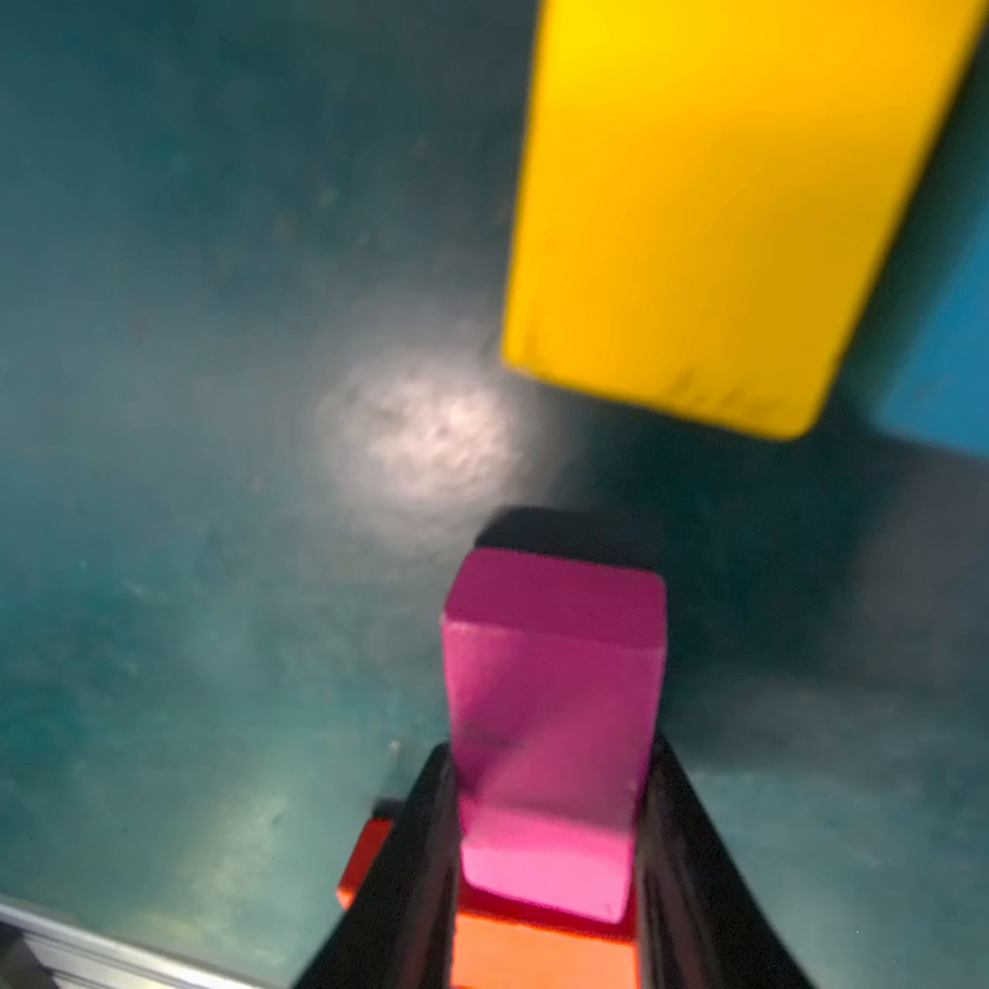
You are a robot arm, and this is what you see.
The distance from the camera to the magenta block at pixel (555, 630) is 7.0 cm.
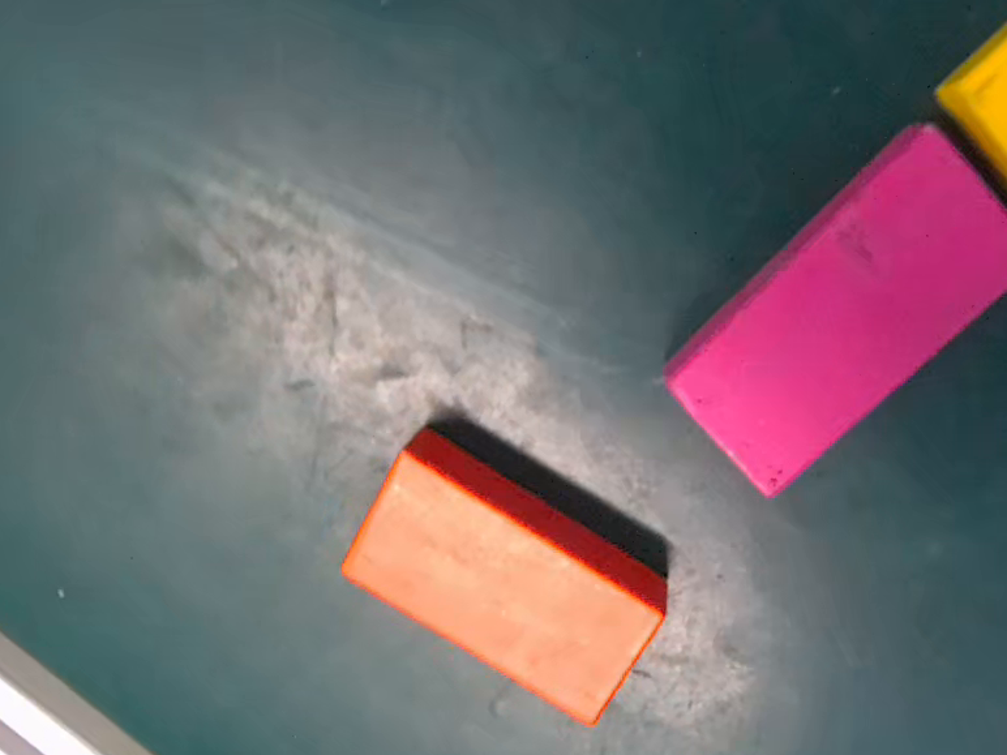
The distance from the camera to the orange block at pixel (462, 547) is 17.3 cm.
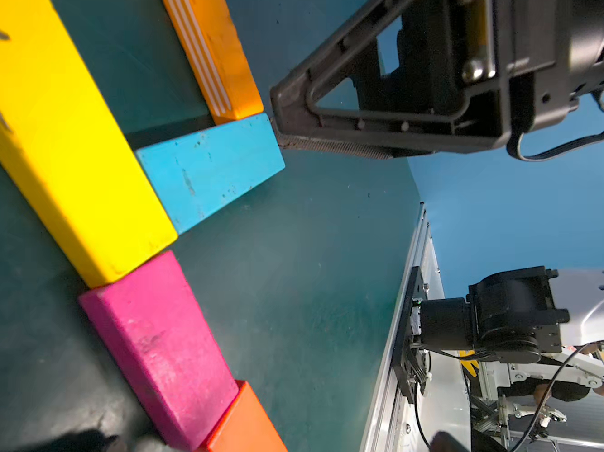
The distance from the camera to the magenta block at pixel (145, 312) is 9.4 cm.
